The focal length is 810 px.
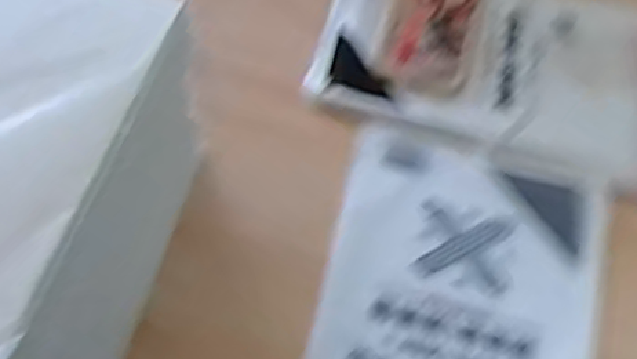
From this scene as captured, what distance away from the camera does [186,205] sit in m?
0.656

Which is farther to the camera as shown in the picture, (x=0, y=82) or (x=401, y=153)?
(x=401, y=153)

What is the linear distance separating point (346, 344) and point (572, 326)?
0.582ft

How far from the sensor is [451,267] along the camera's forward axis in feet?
2.225

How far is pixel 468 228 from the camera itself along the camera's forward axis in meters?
0.703

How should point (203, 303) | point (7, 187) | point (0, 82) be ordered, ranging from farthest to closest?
point (203, 303), point (0, 82), point (7, 187)

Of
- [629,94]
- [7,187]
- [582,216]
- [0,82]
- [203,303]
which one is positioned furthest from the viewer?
[629,94]

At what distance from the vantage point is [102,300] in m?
0.479

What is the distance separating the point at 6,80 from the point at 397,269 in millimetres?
353

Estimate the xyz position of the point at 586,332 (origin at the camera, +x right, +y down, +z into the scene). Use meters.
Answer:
(0.203, 0.117, 0.655)

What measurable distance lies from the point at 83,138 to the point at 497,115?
44.3 centimetres

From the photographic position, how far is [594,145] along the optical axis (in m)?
0.750

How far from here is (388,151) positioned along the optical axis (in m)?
0.735

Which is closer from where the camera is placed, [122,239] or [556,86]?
[122,239]

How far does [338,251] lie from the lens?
0.663 m

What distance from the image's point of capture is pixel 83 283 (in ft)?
1.418

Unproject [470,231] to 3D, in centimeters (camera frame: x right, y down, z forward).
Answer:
(12.6, 4.3, 70.2)

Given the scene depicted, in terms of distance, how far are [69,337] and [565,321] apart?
0.399 meters

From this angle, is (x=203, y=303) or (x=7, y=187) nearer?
(x=7, y=187)

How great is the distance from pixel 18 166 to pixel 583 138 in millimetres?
520

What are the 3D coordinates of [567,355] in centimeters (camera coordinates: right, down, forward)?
(18.5, 13.3, 64.3)

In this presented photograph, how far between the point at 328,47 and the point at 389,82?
67 millimetres

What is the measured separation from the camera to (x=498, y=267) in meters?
0.686
